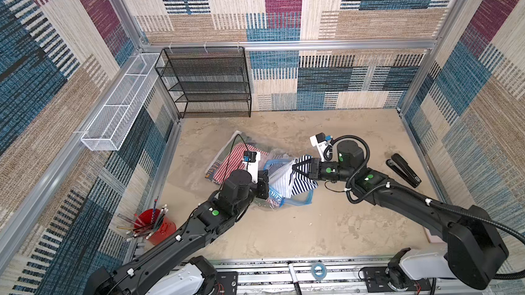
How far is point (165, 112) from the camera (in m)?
1.174
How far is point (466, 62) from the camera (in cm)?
83.0
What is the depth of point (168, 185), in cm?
98.6
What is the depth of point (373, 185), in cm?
59.8
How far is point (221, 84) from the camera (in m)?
1.124
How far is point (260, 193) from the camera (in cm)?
69.7
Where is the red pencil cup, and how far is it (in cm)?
(153, 224), 80.3 cm
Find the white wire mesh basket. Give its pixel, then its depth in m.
(109, 129), 0.717 m
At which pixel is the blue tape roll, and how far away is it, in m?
(319, 270), 0.784 m
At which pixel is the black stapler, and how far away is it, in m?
(396, 163), 0.989 m
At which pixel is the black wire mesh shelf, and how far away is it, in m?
(198, 79), 1.102 m
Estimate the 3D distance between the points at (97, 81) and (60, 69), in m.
0.126
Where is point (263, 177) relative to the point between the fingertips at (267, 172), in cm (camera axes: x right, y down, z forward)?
-0.7, 0.2, -9.9
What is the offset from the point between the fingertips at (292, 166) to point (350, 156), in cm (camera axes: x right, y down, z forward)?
14.7, -4.7, -15.0
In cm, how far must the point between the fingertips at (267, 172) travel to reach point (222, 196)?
22.5
